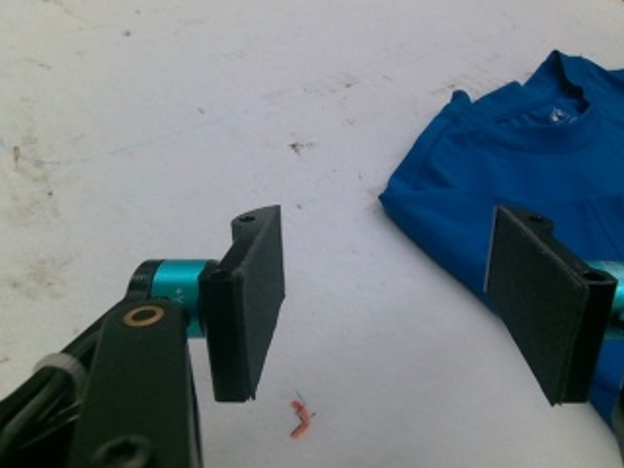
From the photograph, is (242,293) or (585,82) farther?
(585,82)

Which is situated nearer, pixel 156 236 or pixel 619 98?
pixel 156 236

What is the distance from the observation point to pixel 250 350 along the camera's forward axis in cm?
8.2

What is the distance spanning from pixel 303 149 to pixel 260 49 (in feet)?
0.358

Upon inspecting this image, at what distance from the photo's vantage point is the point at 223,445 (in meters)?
0.129

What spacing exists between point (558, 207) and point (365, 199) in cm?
9.9

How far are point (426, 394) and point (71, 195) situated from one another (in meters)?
0.166

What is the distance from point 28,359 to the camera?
142 mm

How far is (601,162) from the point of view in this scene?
0.787ft

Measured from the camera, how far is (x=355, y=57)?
0.301 m

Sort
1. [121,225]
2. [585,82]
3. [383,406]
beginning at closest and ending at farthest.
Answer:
[383,406] < [121,225] < [585,82]

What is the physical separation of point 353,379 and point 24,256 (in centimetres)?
13.1

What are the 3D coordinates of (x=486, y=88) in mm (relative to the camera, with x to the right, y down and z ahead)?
(125, -104, 292)

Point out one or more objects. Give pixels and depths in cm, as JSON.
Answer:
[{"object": "small red scrap", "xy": [303, 420], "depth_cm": 13.6}, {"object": "T-shirt", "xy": [597, 176], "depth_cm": 23.0}]

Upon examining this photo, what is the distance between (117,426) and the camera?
0.052m

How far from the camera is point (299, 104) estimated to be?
25.4cm

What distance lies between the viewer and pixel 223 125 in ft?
0.765

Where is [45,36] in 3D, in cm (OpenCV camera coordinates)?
(-16.4, -12.3, 27.6)
